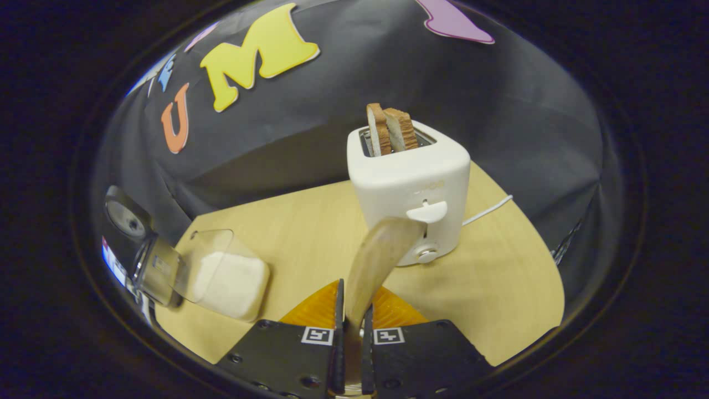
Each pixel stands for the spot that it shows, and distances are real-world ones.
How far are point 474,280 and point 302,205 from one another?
410 mm

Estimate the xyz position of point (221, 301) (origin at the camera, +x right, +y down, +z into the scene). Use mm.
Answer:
(-173, 128, 170)

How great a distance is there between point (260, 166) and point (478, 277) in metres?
0.559

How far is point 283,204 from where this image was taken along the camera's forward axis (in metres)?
0.491

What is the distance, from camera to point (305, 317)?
0.273 ft

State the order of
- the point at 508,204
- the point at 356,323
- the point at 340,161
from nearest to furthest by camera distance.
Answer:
the point at 356,323 → the point at 508,204 → the point at 340,161

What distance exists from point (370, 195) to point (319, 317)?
0.374ft

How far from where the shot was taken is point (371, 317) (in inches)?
3.36

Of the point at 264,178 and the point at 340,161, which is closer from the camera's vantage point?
the point at 340,161

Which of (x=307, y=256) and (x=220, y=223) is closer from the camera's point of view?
(x=307, y=256)

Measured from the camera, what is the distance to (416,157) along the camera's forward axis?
6.11 inches

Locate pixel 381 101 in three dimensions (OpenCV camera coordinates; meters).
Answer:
(0.057, -0.242, 0.273)

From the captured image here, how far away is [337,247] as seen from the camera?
30.2 cm

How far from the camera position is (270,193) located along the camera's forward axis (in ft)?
1.801

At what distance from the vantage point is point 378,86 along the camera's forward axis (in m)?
0.248

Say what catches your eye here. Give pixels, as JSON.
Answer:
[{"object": "wooden spoon", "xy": [376, 257]}]

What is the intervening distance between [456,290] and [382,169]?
0.184 m

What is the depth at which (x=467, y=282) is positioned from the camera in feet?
0.602
